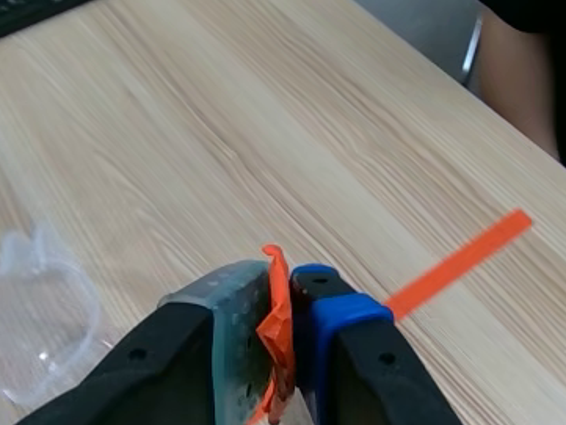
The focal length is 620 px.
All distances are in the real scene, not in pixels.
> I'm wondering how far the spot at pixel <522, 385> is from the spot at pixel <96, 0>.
60.8 cm
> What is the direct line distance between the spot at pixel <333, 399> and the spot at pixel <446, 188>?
44.6 cm
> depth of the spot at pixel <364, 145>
56.5 cm
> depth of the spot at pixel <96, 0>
73.0 cm
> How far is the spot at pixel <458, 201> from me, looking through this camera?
51.7 cm
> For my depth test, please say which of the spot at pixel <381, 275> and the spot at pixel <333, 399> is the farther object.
the spot at pixel <381, 275>
